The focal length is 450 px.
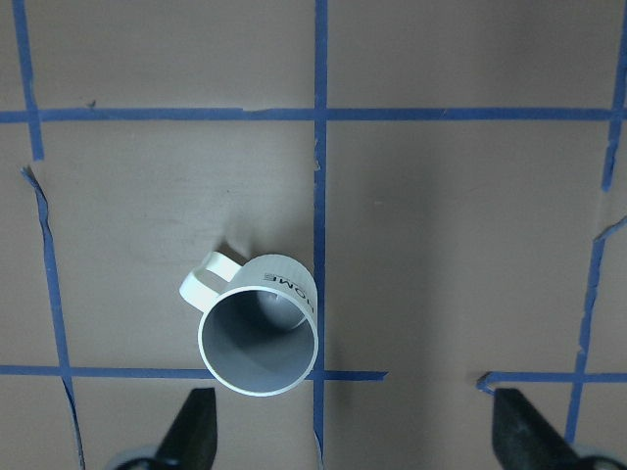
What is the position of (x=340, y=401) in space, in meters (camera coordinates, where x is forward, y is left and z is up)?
(0.425, -0.021, -0.157)

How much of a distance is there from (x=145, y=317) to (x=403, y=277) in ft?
0.767

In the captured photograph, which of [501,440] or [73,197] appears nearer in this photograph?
[501,440]

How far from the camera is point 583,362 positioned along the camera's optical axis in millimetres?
406

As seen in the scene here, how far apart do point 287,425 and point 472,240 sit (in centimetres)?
24.3

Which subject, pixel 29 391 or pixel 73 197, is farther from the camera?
pixel 29 391

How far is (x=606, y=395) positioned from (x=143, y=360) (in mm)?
426

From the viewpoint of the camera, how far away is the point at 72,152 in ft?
1.236

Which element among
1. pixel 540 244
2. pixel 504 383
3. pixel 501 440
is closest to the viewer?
pixel 501 440

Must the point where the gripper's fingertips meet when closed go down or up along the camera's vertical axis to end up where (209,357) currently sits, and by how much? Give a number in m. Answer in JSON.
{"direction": "down", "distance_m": 0.029}

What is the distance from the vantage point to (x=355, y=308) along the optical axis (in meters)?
0.401

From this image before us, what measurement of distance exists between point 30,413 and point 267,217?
307 mm

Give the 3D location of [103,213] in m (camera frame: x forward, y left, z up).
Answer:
(0.389, 0.184, 0.017)

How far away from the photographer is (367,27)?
0.347m

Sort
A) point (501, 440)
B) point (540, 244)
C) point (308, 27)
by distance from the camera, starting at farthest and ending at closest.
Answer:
point (540, 244)
point (308, 27)
point (501, 440)

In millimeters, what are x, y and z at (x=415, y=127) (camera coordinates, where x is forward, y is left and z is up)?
(363, -78, 85)

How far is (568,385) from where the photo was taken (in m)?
0.409

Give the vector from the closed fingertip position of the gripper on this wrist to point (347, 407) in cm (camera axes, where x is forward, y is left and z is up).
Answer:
(26.6, -1.6, -10.5)

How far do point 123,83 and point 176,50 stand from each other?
5.1 cm

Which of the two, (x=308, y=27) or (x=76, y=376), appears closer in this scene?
(x=308, y=27)

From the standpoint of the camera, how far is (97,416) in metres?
0.436

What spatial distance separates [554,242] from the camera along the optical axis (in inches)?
15.02

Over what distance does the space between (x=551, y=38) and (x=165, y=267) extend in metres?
0.365

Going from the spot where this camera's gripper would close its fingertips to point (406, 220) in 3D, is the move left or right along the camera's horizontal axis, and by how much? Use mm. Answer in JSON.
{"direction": "right", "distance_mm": 62}

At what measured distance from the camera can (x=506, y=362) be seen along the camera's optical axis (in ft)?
1.347

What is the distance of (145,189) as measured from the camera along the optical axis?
0.383 m

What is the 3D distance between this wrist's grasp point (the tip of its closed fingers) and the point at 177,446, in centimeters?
6.7
